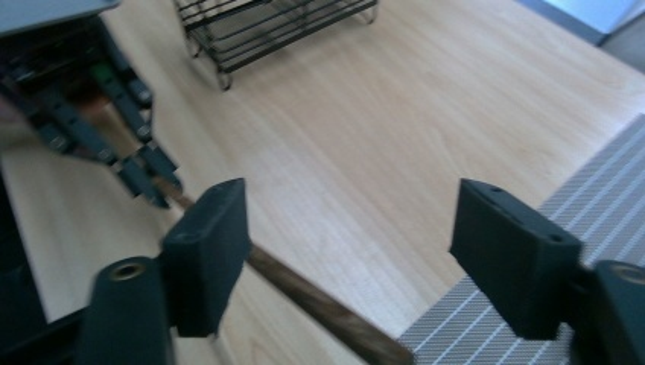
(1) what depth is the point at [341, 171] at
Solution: Roughly 28.4 centimetres.
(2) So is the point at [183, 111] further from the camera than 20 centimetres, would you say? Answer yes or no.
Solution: Yes.
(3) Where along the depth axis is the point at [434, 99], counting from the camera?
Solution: Roughly 33.7 centimetres.
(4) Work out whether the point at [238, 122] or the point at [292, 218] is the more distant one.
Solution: The point at [238, 122].
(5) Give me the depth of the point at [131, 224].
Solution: Roughly 25.1 centimetres.
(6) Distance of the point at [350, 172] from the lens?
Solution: Roughly 28.4 centimetres.
